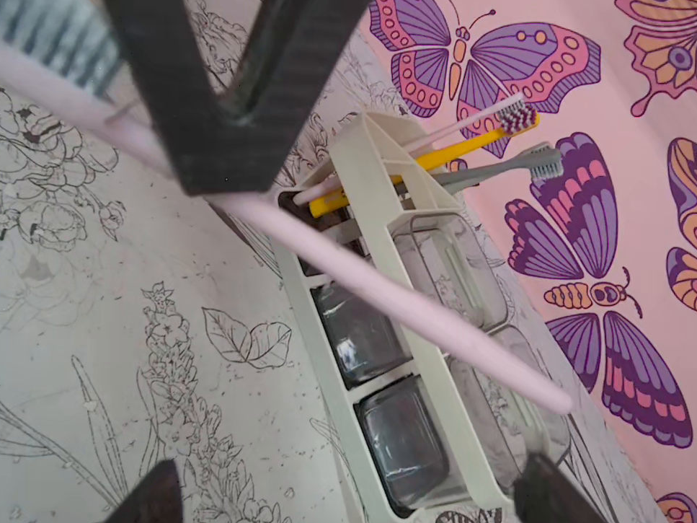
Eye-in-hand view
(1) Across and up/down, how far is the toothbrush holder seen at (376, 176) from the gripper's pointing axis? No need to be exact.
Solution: Right by 1 inch, down by 1 inch.
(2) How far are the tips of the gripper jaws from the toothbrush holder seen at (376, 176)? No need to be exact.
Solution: 8 inches.
